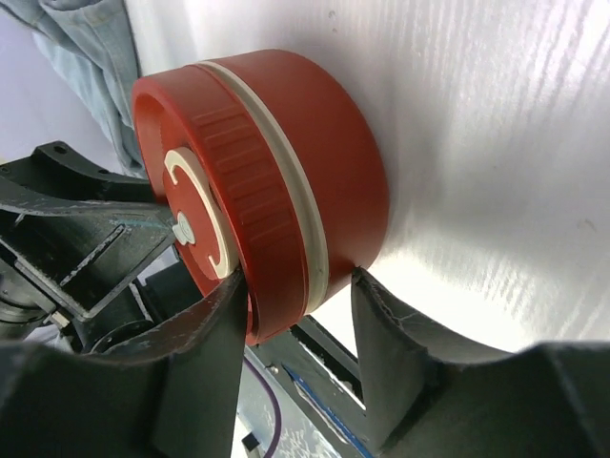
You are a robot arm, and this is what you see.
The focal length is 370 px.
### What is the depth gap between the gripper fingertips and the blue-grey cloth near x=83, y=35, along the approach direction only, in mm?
226 mm ahead.

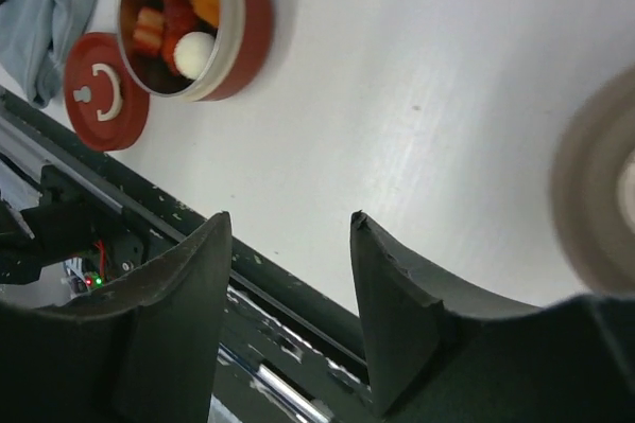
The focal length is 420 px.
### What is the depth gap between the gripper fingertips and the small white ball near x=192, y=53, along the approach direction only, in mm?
149 mm ahead.

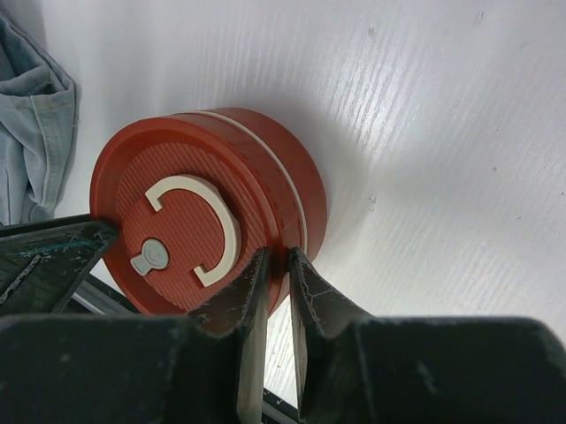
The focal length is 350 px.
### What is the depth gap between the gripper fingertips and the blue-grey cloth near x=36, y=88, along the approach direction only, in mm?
150 mm ahead.

